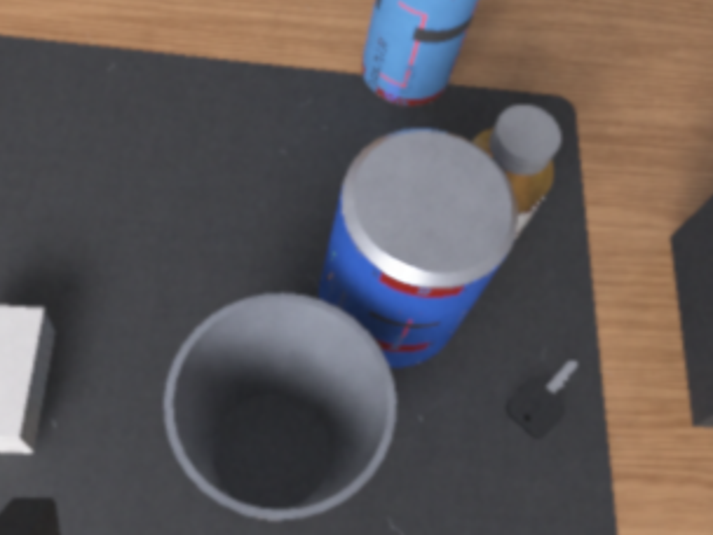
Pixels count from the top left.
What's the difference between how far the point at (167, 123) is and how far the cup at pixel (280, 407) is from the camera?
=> 6.3 centimetres
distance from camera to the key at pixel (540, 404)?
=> 42.9 centimetres
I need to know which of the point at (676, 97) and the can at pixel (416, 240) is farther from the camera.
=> the point at (676, 97)
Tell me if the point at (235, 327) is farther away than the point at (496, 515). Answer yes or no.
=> no
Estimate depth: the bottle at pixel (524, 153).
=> 38.1 centimetres
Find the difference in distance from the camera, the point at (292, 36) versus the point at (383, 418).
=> 18.0 centimetres
